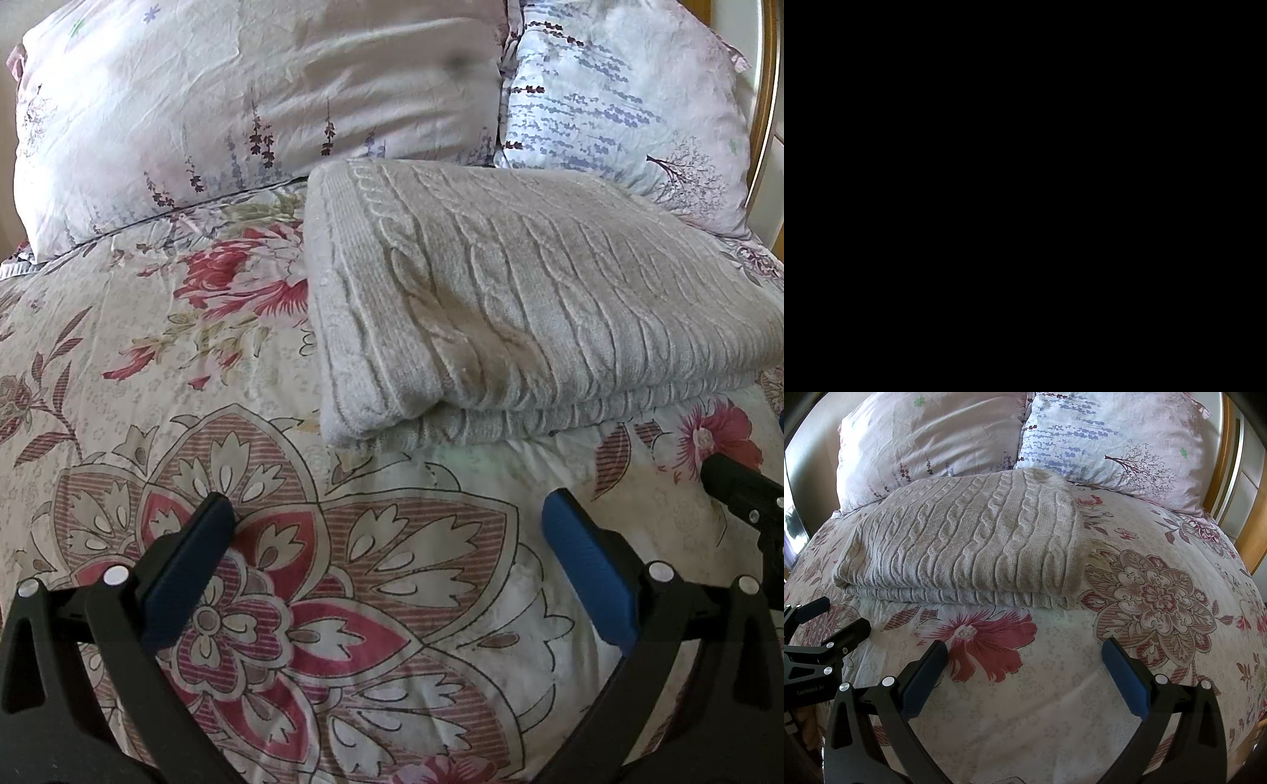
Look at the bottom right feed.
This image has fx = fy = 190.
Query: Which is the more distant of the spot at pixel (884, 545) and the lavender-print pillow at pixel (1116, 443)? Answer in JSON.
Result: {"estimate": "lavender-print pillow at pixel (1116, 443)"}
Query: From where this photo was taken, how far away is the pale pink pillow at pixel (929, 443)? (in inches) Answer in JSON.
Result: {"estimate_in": 8.9}
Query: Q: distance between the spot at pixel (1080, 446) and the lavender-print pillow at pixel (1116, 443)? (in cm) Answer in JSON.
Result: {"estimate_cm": 6.4}
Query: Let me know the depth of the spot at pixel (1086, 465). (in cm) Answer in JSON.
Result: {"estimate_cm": 24.4}
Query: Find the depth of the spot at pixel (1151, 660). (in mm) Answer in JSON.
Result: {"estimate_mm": 100}
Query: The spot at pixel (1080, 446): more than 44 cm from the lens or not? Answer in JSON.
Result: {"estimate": false}
